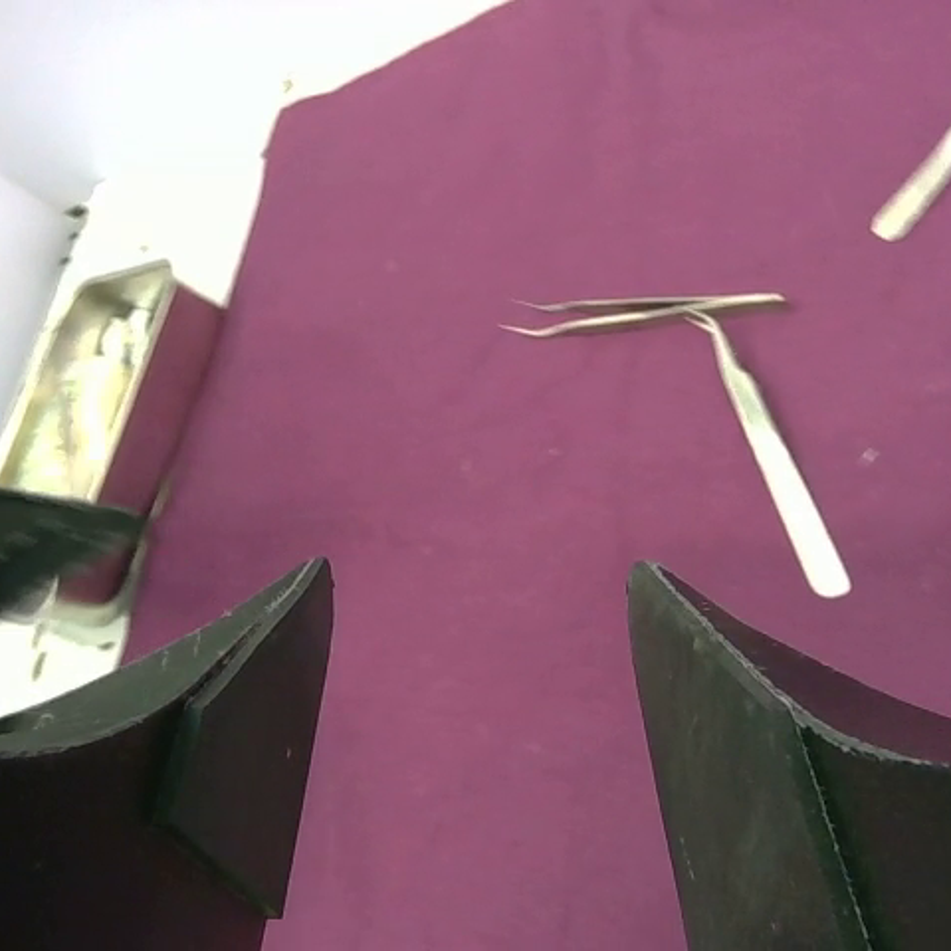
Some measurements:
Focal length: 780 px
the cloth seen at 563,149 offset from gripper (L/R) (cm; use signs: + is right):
3.9
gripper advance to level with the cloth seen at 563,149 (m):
0.285
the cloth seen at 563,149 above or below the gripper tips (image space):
above
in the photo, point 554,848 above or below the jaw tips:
below
